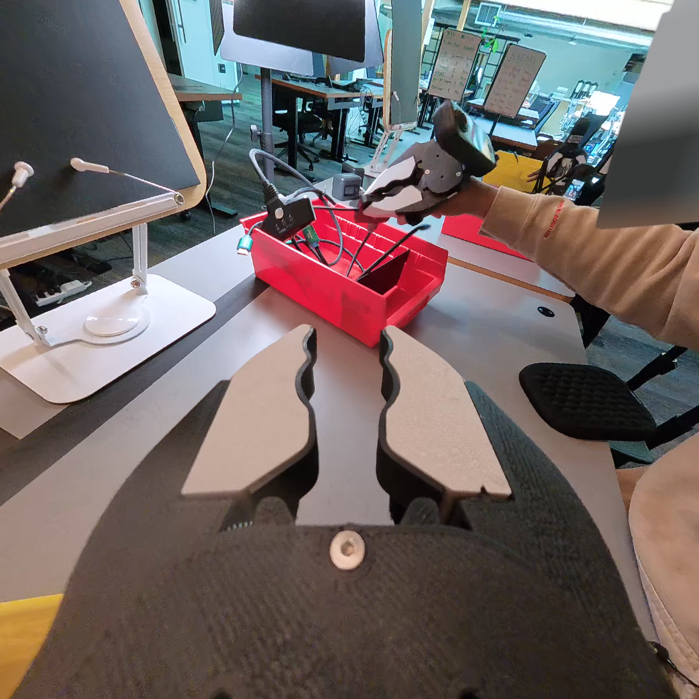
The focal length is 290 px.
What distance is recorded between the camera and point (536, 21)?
165.76 inches

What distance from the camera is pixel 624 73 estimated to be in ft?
13.628

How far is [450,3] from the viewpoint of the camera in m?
4.638

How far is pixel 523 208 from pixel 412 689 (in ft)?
1.682

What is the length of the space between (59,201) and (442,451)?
382 millimetres

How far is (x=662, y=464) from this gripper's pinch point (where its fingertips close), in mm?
413

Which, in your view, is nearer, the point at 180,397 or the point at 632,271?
the point at 180,397

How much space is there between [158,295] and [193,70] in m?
5.822

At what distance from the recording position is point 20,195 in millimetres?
246

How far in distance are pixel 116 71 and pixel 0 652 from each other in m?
0.474

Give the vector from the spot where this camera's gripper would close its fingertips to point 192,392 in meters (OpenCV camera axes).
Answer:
(-0.189, 0.061, 0.210)

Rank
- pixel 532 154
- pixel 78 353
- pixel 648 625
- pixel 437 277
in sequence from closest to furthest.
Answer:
pixel 648 625 → pixel 78 353 → pixel 437 277 → pixel 532 154

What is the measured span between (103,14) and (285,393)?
0.450 m

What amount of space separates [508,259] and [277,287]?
1.949 ft

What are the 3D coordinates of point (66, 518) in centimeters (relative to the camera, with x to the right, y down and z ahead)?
(-24.1, 14.4, 25.0)

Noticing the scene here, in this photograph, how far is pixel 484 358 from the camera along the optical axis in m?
0.480

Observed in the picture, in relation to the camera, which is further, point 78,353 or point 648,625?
point 78,353

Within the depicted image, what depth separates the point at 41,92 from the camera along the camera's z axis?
0.253 metres

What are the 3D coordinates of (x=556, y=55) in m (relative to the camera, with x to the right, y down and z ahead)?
(3.027, -4.294, 4.288)

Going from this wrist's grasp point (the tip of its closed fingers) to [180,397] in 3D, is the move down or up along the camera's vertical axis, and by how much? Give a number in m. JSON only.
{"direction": "down", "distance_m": 0.065}

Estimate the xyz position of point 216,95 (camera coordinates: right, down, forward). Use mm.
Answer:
(-745, -1426, 1647)

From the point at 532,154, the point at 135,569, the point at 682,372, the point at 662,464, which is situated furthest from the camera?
the point at 532,154

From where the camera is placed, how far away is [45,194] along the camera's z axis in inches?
10.21

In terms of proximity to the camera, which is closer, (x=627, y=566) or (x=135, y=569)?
(x=135, y=569)

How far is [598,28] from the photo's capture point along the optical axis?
4051 millimetres

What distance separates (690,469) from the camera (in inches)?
11.89

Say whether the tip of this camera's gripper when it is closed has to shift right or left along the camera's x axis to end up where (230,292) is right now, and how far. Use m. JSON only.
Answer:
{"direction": "left", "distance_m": 0.202}
